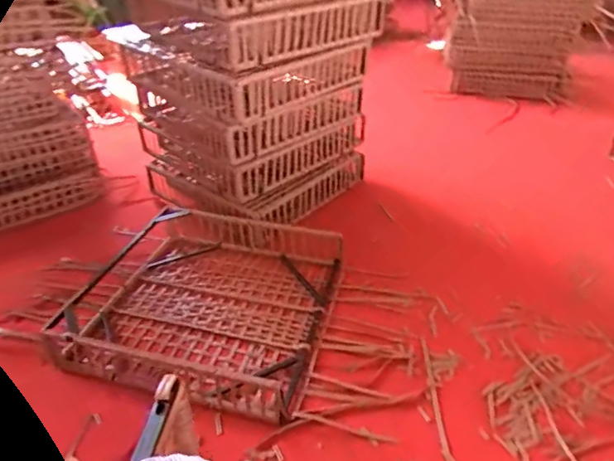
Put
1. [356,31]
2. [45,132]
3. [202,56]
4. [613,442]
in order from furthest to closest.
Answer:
[45,132], [356,31], [202,56], [613,442]

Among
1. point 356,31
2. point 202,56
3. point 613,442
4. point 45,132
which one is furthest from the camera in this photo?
point 45,132

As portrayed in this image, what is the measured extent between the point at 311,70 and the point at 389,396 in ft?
3.430

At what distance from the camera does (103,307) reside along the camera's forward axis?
145.3cm

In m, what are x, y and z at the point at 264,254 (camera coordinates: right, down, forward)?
(-0.143, 0.080, 1.610)

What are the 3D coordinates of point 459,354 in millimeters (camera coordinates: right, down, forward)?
(402, 326, 1255)

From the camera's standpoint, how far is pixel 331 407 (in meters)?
1.125

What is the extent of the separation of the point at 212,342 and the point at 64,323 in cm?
40.9

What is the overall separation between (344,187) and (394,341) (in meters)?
0.865

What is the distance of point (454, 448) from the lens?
1055 millimetres

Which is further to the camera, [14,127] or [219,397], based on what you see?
[14,127]

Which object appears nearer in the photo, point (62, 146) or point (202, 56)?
point (202, 56)

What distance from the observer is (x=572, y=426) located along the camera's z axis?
3.553ft

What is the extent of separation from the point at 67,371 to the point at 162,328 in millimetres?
256

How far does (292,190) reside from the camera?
69.16 inches

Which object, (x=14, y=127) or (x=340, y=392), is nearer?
(x=340, y=392)

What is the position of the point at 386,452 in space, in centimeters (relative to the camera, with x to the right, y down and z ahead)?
(17.5, 48.9, 105.0)

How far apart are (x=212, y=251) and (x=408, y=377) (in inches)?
31.55

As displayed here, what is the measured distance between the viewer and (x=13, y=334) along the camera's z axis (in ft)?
4.194

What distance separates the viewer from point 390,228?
189.9 centimetres

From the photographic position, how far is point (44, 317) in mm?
1371

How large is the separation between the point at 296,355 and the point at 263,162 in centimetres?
70.3

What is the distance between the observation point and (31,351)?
1247mm
